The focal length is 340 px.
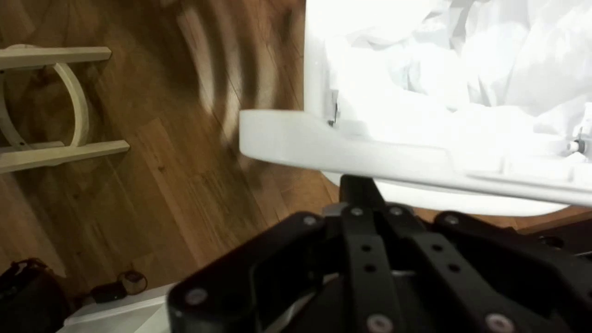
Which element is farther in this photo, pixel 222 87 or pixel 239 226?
pixel 239 226

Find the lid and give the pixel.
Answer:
[369, 153]

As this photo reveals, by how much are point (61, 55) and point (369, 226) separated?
1178 millimetres

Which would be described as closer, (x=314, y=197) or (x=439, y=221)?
(x=439, y=221)

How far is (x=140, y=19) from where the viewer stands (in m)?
1.088

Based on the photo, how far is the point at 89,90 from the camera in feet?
4.002

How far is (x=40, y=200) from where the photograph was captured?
145.0 cm

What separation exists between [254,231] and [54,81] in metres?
0.920

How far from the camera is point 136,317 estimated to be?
3.939ft

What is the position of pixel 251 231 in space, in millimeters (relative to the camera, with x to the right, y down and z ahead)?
(-160, 225, 1186)

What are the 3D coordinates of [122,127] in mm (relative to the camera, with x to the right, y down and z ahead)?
(-629, -143, 1222)

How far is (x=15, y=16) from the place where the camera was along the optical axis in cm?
123.3

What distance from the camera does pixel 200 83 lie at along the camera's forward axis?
108.7 cm

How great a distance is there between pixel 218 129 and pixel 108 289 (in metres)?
0.921

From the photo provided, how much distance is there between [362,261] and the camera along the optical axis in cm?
9.2

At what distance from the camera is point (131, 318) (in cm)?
121.8

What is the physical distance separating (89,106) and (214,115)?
20.05 inches
